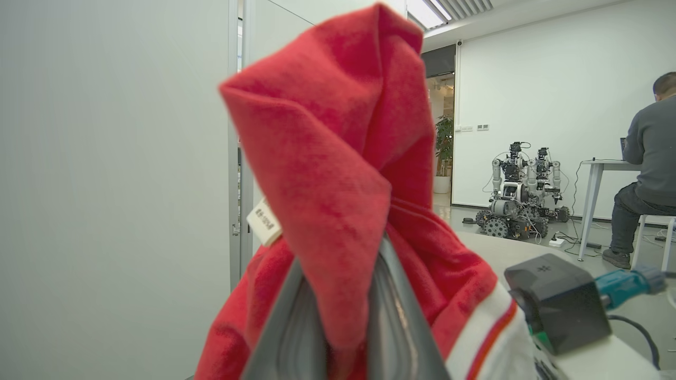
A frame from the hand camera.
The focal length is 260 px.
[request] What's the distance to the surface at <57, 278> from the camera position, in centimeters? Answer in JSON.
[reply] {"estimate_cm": 51.0}
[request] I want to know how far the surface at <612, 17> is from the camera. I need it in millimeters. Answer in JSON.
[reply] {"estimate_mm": 2783}
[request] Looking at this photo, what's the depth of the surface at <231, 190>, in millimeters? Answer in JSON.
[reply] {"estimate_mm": 793}
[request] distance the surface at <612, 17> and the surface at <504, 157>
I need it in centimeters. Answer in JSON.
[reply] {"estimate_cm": 217.2}
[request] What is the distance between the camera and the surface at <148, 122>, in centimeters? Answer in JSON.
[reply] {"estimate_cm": 62.1}
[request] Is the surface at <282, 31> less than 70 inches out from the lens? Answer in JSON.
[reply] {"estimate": true}
